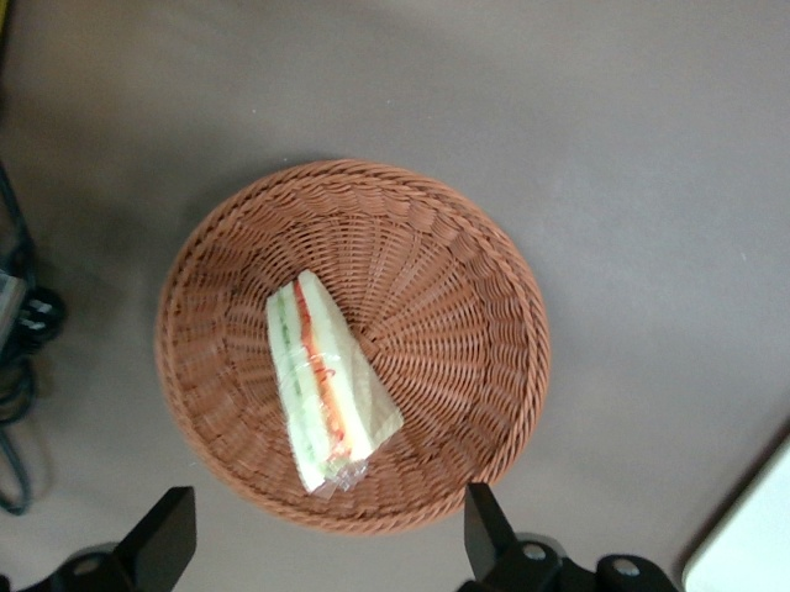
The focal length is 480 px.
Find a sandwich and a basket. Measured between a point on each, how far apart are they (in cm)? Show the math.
Sandwich: at (327, 384), depth ≈ 31.3 cm
Basket: at (482, 310), depth ≈ 38.7 cm
Gap in the image plane ≈ 12.3 cm
Depth gap = 38.7 − 31.3 = 7.4 cm
Total distance = √(gap in the image plane² + depth gap²) = √(12.3² + 7.4²) = 14.4 cm
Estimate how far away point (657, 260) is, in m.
0.38
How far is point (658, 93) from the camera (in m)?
0.36
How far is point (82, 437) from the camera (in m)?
0.44
